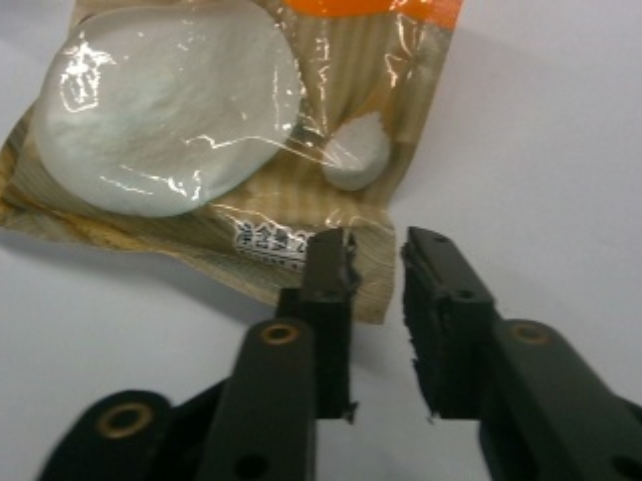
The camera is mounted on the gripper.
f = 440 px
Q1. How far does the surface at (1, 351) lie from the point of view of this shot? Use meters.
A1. I'd say 0.143 m.

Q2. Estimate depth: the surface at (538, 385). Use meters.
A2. It's roughly 0.056 m from the lens.

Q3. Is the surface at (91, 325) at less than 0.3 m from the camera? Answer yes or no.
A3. yes

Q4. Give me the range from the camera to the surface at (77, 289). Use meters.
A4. I'd estimate 0.151 m.

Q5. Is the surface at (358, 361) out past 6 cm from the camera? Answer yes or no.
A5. yes

